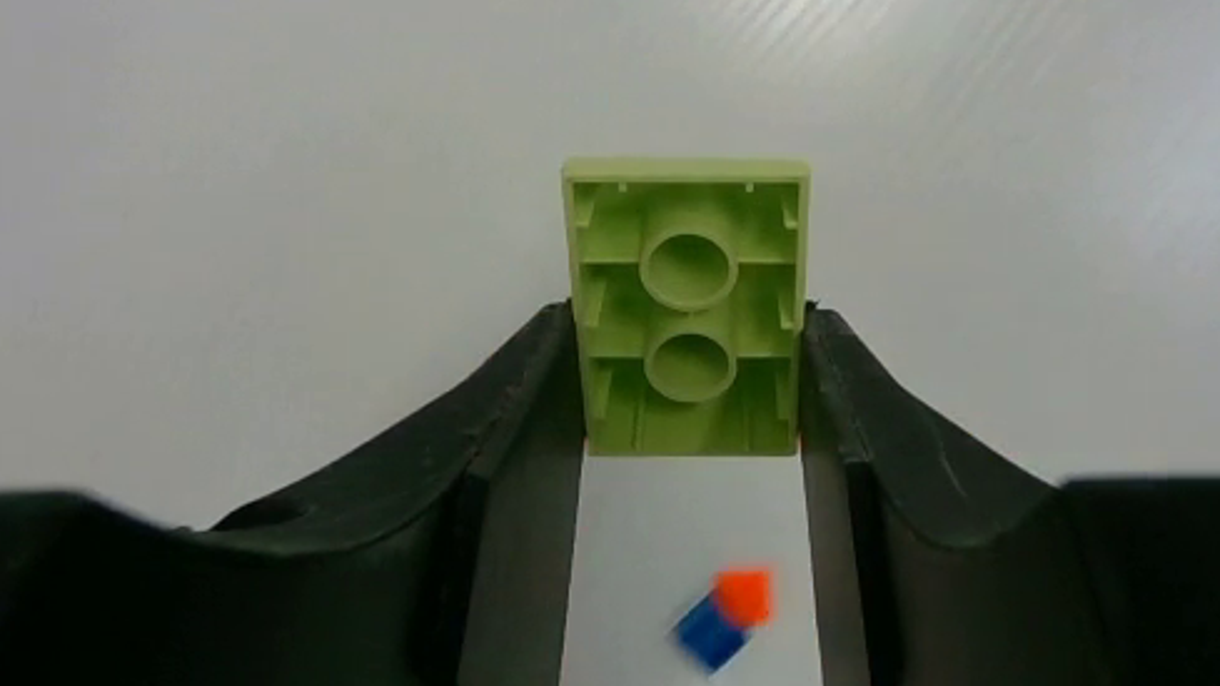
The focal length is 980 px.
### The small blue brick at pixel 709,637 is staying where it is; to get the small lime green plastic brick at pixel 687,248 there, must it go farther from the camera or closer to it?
Farther

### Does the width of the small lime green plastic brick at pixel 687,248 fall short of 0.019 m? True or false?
False

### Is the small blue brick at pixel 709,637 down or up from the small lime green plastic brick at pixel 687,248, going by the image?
Down

